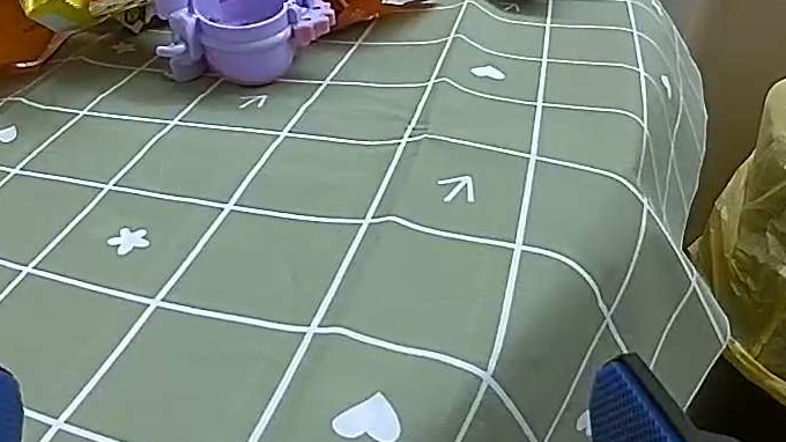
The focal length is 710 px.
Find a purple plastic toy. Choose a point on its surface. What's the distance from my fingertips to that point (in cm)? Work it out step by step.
Where the fingertips would meet: at (302, 361), depth ≈ 13.1 cm
Purple plastic toy: at (224, 4), depth ≈ 33.1 cm
Forward = object depth - fingertip depth = 33.1 - 13.1 = 20.0 cm
Right of the fingertips ≈ -3.7 cm
Down from the fingertips ≈ -11.7 cm
Total distance = sqrt(forward^2 + right^2 + down^2) = sqrt(20.0^2 + (-3.7)^2 + (-11.7)^2) = 23.5 cm
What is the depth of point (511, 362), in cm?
17.6
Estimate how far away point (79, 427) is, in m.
0.16
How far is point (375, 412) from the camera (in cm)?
15.8
